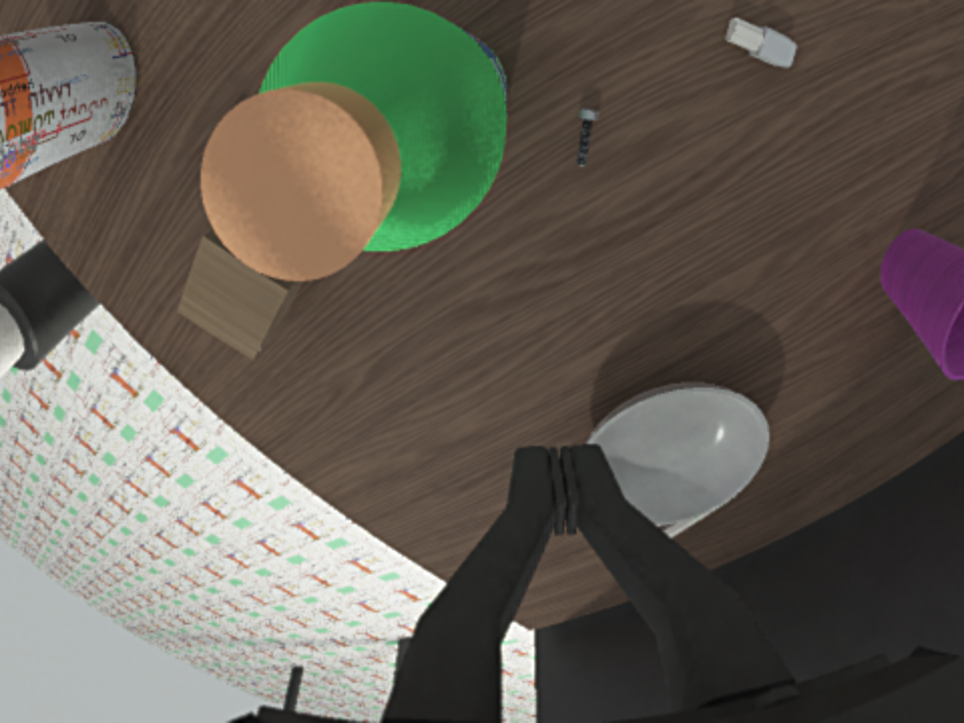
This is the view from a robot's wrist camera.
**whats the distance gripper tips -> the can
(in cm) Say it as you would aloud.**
twenty-five centimetres

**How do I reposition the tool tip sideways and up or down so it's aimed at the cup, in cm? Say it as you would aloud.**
twenty-two centimetres to the right and one centimetre up

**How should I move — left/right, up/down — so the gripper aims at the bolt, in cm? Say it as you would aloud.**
three centimetres to the right and six centimetres up

